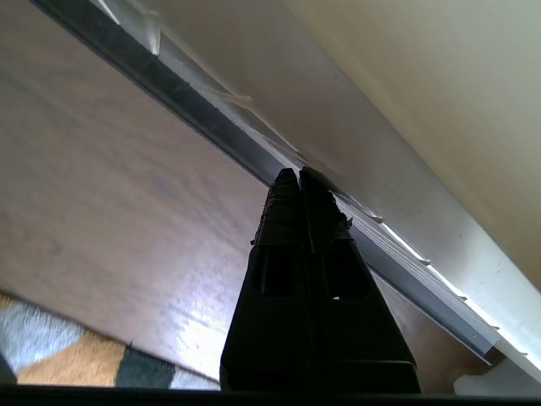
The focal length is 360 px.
> What's the z-distance of the surface at 154,226 from the camera?
Approx. 52.2 centimeters
> What's the depth of the surface at 183,244 in this frame?
Approx. 53.6 centimeters
> Checking: how far is the surface at 255,209 from my camera right now?
Approx. 56.2 centimeters
> checking depth order, the surface at 3,43 or the surface at 213,314 nearer the camera?
The surface at 3,43
> From where this photo was taken, how far away is the surface at 181,259?
Approx. 53.7 centimeters
